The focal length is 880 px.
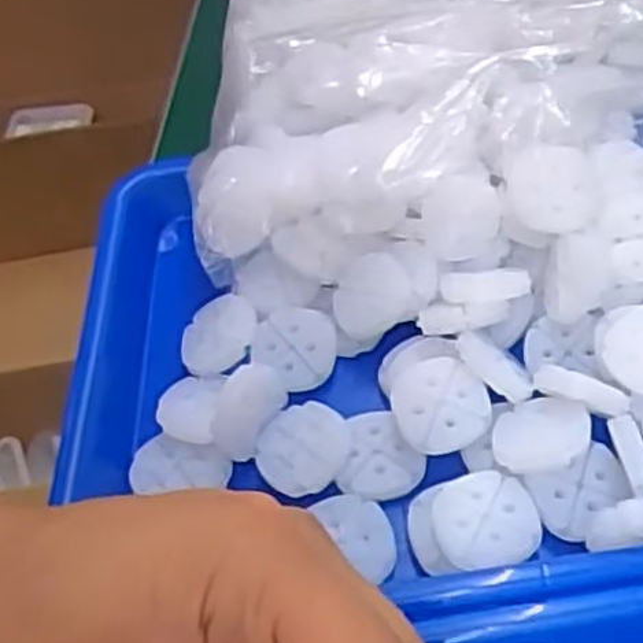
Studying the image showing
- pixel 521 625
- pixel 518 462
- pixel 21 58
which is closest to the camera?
pixel 521 625

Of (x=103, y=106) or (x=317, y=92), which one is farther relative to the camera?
(x=103, y=106)

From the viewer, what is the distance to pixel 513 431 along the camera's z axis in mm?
325

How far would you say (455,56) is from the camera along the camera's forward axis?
36.4cm

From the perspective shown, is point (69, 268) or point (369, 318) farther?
point (69, 268)

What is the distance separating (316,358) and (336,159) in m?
0.084

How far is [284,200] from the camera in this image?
37.6 centimetres

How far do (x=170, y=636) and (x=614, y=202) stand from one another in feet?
0.823

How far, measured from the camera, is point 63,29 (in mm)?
1148

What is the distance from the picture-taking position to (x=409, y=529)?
0.324m

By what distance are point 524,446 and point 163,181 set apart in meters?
0.224

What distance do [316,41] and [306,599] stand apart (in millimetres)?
302

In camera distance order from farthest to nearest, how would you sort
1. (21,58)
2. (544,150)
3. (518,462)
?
1. (21,58)
2. (544,150)
3. (518,462)

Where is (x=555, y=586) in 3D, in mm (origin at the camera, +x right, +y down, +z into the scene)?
(75, 84, 280)

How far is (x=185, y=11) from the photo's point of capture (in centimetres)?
108.1

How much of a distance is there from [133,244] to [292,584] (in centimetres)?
27.8

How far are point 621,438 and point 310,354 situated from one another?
13.1 centimetres

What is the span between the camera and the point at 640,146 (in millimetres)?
380

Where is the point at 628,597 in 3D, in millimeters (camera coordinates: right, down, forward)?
(96, 86, 274)

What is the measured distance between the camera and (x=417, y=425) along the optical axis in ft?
1.085

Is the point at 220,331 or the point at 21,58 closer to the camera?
the point at 220,331

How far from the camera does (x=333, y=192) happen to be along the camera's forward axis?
36.8cm

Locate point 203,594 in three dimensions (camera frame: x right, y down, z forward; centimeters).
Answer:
(-2.5, 5.8, 20.0)
